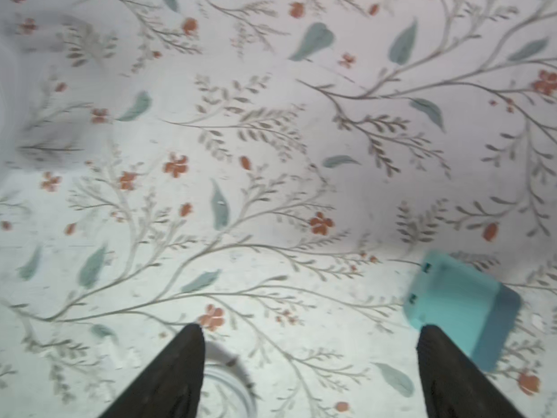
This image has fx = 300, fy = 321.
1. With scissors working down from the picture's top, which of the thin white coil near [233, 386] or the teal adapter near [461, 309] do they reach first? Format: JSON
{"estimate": "the teal adapter"}
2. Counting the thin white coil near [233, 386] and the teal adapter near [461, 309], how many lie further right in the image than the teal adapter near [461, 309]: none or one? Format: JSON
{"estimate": "none"}
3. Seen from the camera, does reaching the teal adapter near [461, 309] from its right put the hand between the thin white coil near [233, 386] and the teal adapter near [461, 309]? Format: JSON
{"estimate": "no"}
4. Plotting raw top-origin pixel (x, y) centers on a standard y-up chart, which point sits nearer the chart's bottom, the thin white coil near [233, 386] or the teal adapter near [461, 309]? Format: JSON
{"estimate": "the teal adapter"}
